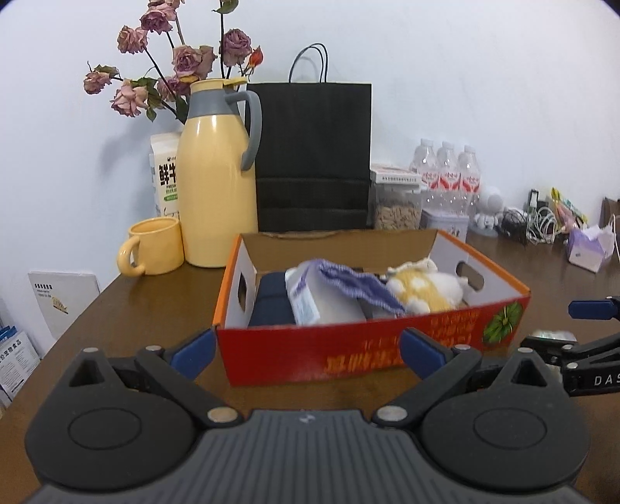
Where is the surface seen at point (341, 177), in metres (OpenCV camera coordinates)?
(0.068, -0.163, 0.563)

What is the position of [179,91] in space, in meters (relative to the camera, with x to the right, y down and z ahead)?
(-0.226, -0.296, 0.414)

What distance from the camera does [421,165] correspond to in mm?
638

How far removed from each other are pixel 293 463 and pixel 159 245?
1.503ft

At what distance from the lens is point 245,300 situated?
12.84 inches

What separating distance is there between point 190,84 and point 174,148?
0.430 feet

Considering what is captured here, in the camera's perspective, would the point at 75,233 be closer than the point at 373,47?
No

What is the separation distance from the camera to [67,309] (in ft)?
2.641

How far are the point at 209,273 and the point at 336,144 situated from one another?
0.342 metres

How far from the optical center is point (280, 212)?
589 mm

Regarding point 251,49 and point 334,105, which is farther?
point 334,105

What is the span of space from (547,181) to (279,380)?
974 mm

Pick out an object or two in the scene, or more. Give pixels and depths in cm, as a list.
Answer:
- red box [349, 345]: 23.0 cm
- yellow-and-white plush toy [419, 291]: 29.9 cm
- white pack [310, 299]: 24.4 cm
- purple knitted cloth [357, 287]: 24.7 cm
- yellow jug [217, 175]: 41.6 cm
- tabletop [155, 310]: 34.8 cm

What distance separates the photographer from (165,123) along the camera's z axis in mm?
604

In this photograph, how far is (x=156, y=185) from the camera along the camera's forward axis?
489 millimetres

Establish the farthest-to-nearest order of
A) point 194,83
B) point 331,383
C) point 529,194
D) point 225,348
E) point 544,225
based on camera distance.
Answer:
point 529,194, point 544,225, point 194,83, point 331,383, point 225,348

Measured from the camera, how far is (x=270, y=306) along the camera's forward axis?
0.297m

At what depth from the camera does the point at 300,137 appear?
0.538 m
